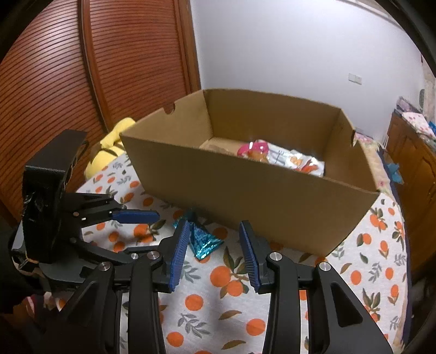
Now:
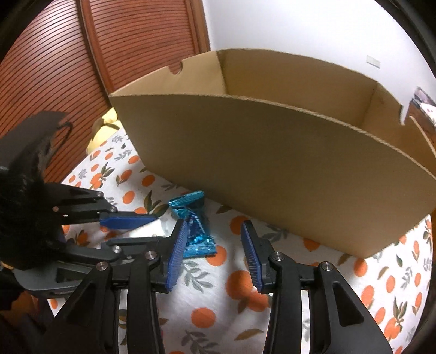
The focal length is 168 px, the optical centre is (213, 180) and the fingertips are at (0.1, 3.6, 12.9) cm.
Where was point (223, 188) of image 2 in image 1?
[207, 206]
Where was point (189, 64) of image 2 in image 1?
[180, 105]
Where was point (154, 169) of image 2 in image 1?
[153, 192]
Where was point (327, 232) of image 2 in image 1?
[290, 236]
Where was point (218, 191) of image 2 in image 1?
[203, 209]
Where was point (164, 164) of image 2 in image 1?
[162, 188]
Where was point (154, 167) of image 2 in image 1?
[152, 191]
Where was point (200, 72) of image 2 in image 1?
[189, 110]
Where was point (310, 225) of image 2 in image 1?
[276, 231]
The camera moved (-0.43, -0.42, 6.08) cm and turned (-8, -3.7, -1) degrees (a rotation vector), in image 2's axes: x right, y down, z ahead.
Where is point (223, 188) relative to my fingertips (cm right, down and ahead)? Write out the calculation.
Match in image 1: (207, 206)
Lens distortion: small
Corrected for the turn = (207, 206) rotated by (8, 3.7, 1) degrees = (218, 182)
Parallax in y = 182 − 188 = -6 px, too small to triangulate
Depth ≈ 14.9 cm
Right of the camera = (x − centre x) × depth / focal length = (223 − 213) × 14.9 / 168 = 0.9 cm
Down from the camera = (y − centre y) × depth / focal length = (188 − 180) × 14.9 / 168 = 0.7 cm
From the fingertips = (right, down, depth) − fingertips = (0.9, 0.7, 14.9) − (0.1, 3.6, 12.9) = (0.8, -2.9, 2.0) cm
Would closing now pinch that exact spot? no
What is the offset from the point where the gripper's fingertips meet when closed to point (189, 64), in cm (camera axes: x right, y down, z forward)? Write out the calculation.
Match in image 1: (180, 105)
Lens distortion: too large to triangulate
Depth ≈ 21.5 cm
Right of the camera ≈ -3.8 cm
Down from the camera ≈ -18.1 cm
From the fingertips = (right, down, depth) − fingertips = (-3.8, -18.1, 21.5) − (0.1, 3.6, 12.9) = (-3.9, -21.7, 8.6) cm
Would closing now pinch that exact spot? no
